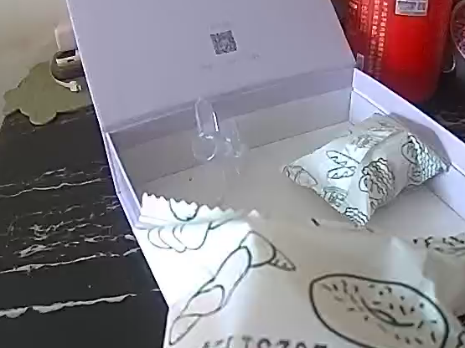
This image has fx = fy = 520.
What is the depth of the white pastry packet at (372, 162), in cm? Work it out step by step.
Actual size ≈ 8.0 cm
Edges: (322, 197), (414, 134)
Apparent size = √((414 - 322)² + (197 - 134)²) = 112 px
Distance from the camera = focal length · actual size / apparent size = 520 · 8.0 / 112 = 37.1 cm
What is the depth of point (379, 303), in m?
0.095
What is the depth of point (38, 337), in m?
0.294
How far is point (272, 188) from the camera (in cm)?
39.7
